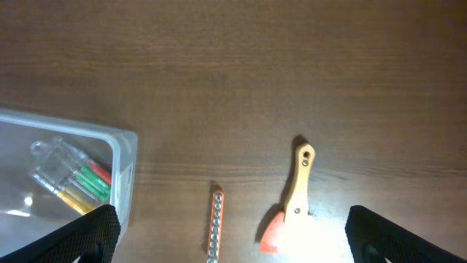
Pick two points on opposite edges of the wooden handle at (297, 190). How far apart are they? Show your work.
Actual span ≈ 12.3 cm
Edges: (294, 222), (304, 143)
Apparent span = sqrt((304 - 294)^2 + (222 - 143)^2) = 80 px
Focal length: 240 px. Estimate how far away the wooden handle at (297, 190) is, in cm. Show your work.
Distance = focal length * actual span / apparent span = 240 * 12.3 / 80 = 36.9 cm
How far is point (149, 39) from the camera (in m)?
0.34
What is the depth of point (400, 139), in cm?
37.1
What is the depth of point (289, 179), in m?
0.37
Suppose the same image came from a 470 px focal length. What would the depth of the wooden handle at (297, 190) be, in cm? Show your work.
Distance = focal length * actual span / apparent span = 470 * 12.3 / 80 = 72.3 cm
